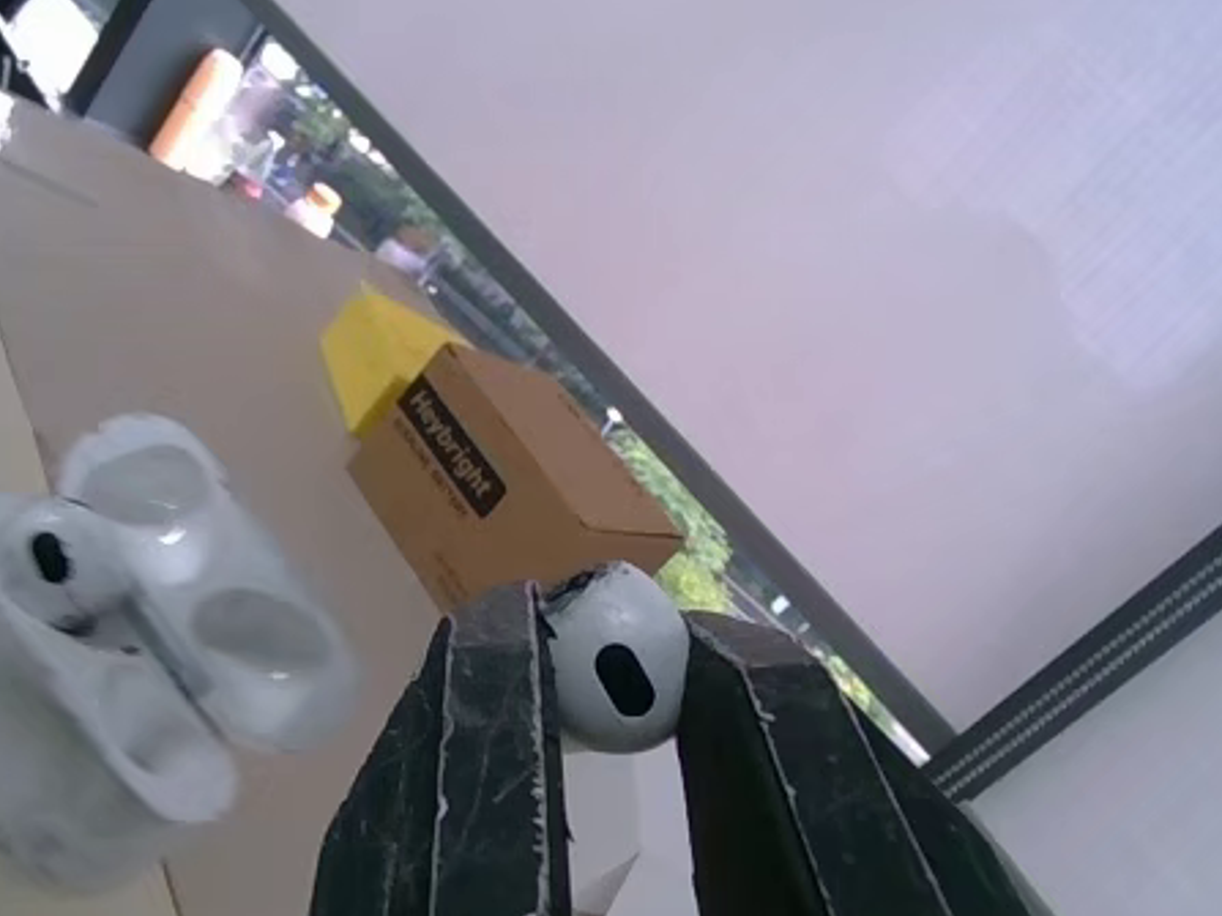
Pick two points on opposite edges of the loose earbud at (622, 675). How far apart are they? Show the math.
True size ≈ 1.7 cm
Edges: (608, 564), (633, 751)
Size in the image = √((633 − 608)² + (751 − 564)²) = 189 px
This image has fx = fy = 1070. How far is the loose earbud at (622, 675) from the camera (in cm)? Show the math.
Distance from the camera = focal length × true size ÷ size in the image = 1070 × 1.7 ÷ 189 = 9.6 cm
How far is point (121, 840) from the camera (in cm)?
14.6
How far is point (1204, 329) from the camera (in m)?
0.698
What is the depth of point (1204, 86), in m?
0.691
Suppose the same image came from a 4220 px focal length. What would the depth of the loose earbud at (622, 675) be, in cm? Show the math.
Distance from the camera = focal length × true size ÷ size in the image = 4220 × 1.7 ÷ 189 = 38.0 cm
